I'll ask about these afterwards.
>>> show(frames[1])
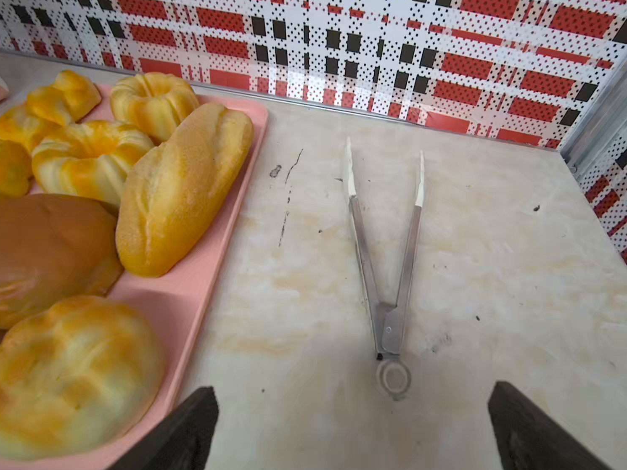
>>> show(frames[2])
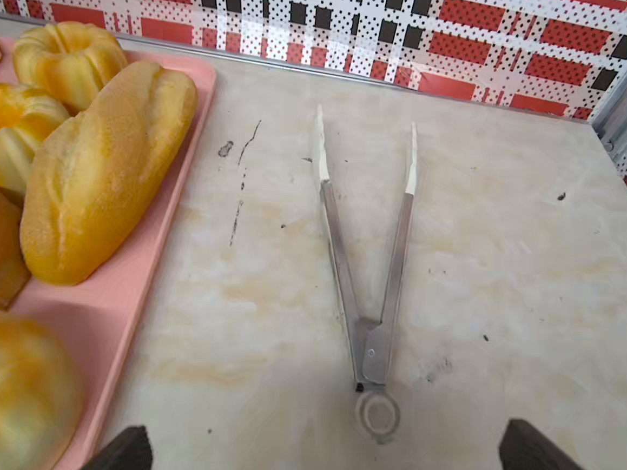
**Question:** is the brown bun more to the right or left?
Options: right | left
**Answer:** left

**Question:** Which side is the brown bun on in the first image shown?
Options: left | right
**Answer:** left

